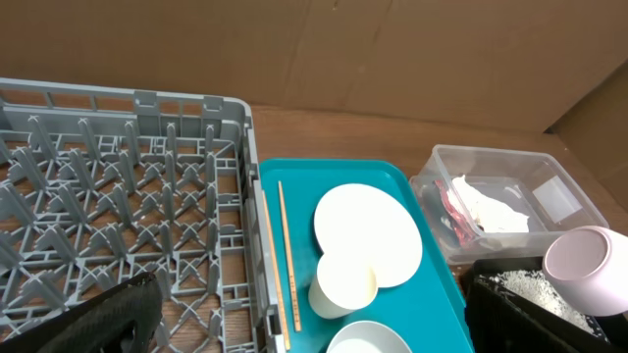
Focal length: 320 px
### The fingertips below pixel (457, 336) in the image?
No.

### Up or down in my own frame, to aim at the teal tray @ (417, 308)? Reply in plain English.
In the picture, down.

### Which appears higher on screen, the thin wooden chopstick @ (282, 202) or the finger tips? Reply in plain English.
In the image, the thin wooden chopstick @ (282, 202) appears higher than the finger tips.

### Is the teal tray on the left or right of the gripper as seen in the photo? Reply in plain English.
For the teal tray, it's right.

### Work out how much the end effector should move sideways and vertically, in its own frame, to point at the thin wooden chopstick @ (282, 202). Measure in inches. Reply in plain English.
The gripper should go 2.1 inches left and 7.6 inches down.

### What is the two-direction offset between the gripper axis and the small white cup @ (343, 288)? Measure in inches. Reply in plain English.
The sideways and vertical offset from the gripper's axis to the small white cup @ (343, 288) is 1.3 inches right and 8.2 inches down.

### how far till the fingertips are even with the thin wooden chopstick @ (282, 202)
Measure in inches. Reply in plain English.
14.8 inches more.

